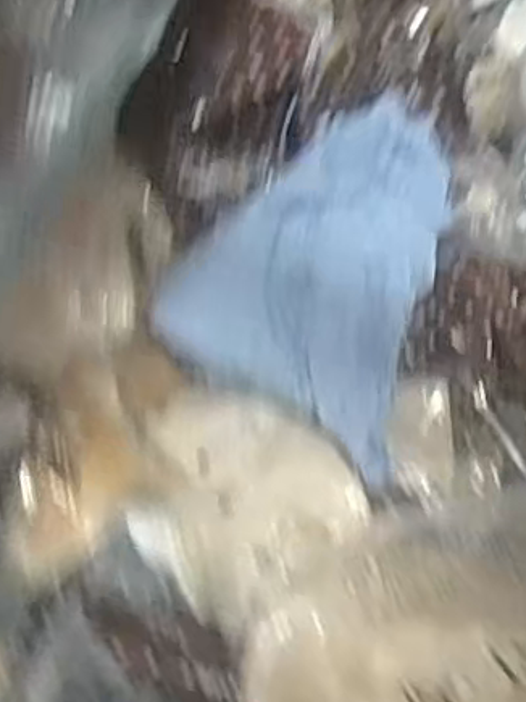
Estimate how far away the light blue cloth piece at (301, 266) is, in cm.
94.4
